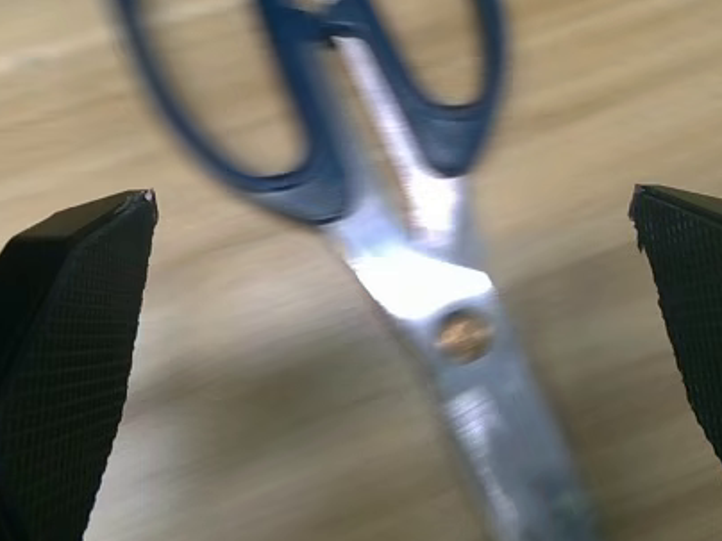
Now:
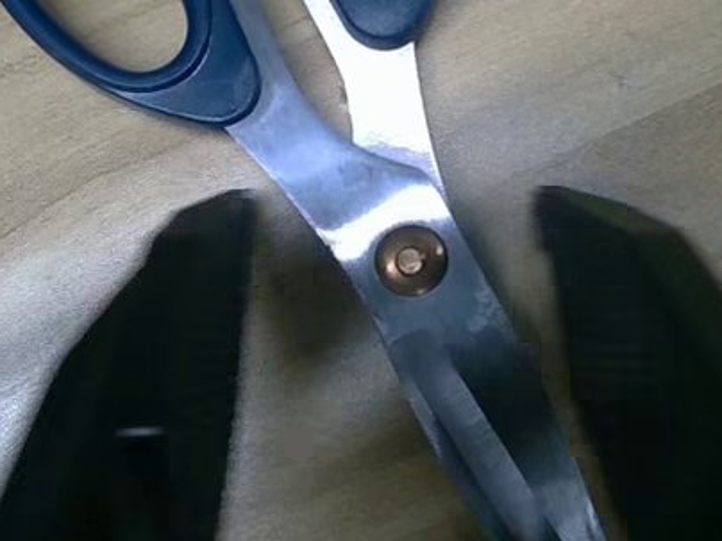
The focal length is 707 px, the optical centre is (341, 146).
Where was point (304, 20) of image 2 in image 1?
[377, 147]
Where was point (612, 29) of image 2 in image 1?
[603, 177]
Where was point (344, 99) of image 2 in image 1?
[403, 210]
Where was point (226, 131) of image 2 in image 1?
[318, 227]
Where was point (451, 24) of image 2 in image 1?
[488, 162]
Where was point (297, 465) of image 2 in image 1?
[356, 499]
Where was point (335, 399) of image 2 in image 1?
[389, 446]
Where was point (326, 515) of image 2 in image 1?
out of view
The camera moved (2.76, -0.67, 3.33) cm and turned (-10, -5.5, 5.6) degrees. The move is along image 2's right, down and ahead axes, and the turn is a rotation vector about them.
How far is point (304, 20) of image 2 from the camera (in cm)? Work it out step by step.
Same point in image 1: (377, 147)
Lens distortion: small
Corrected for the turn = (377, 147) rotated by (10, 5.5, -5.6) degrees = (441, 15)
Disparity in x = 441 - 304 = 137 px
Pixels from centre = 441 - 341 = 100 px
Depth = (focal length * move right - pixels from centre * move ahead) / disparity = (707 * 2.76 - 100 * 3.33) / 137 = (1951.32 - 333) / 137 = 1618.32 / 137 = 11.8 cm
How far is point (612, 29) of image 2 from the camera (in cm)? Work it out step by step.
Same point in image 1: (603, 177)
Lens distortion: small
Corrected for the turn = (603, 177) rotated by (10, 5.5, -5.6) degrees = (682, 21)
Disparity in x = 682 - 612 = 70 px
Pixels from centre = 682 - 341 = 341 px
Depth = (focal length * move right - pixels from centre * move ahead) / disparity = (707 * 2.76 - 341 * 3.33) / 70 = (1951.32 - 1135.53) / 70 = 815.79 / 70 = 11.7 cm
